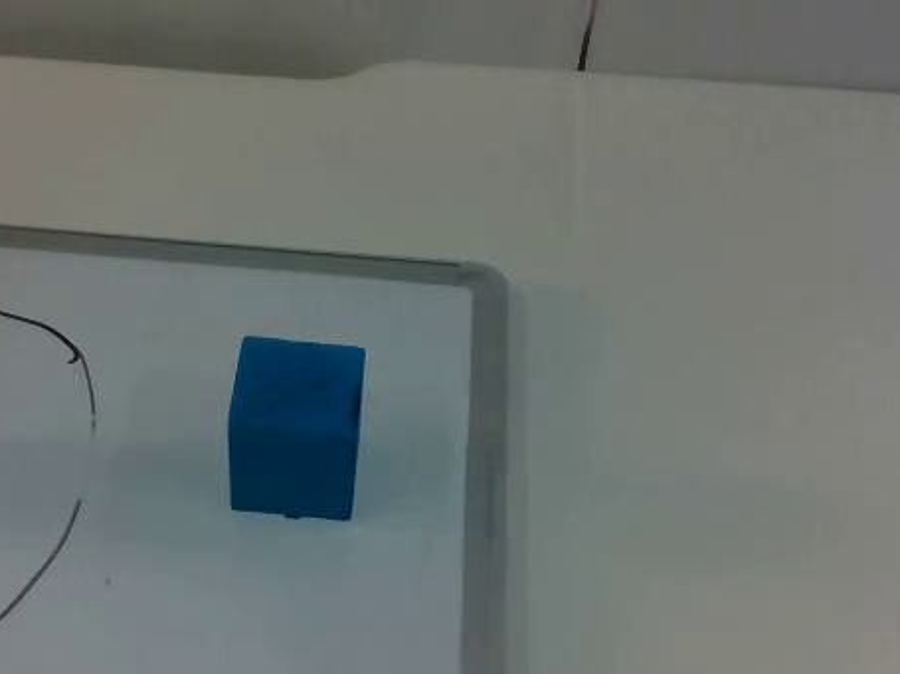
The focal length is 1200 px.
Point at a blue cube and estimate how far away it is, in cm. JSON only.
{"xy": [295, 427], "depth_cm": 44.2}
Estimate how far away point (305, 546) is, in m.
0.47
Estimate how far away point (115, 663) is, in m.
0.43
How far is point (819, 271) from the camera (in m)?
0.60
